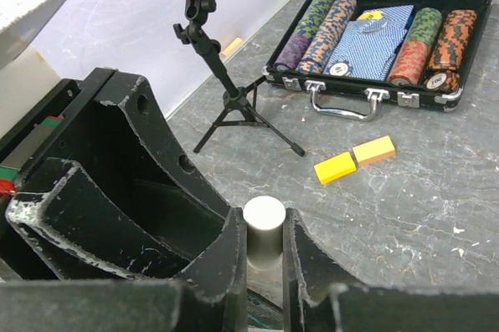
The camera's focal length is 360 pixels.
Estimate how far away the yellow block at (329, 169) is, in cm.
48.3
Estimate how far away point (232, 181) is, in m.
0.543
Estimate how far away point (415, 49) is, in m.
0.496
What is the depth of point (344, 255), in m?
0.430
